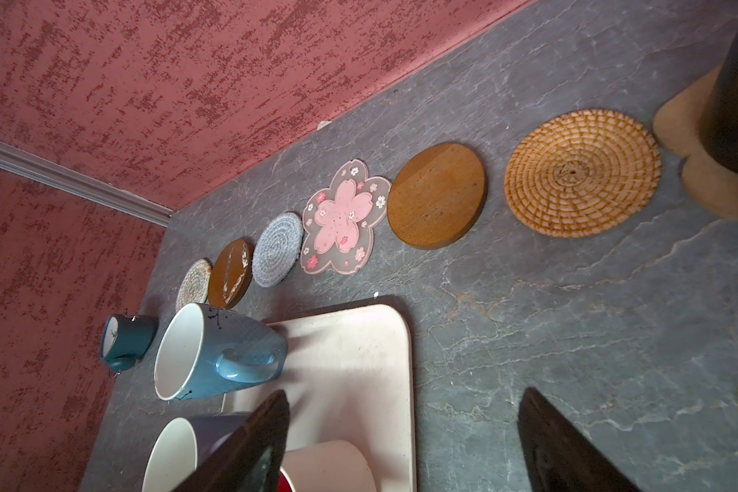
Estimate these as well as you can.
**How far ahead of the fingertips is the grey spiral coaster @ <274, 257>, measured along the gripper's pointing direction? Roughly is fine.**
30 cm.

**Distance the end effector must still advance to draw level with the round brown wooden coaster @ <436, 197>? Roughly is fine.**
22 cm.

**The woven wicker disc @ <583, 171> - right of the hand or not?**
Yes.

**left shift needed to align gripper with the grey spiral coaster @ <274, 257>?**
Yes.

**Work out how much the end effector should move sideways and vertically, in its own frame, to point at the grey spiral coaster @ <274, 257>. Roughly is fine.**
19 cm left and 11 cm down.

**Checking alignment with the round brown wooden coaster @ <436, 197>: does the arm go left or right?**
Right.

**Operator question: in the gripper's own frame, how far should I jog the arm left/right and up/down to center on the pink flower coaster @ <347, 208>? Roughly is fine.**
7 cm left and 3 cm down.

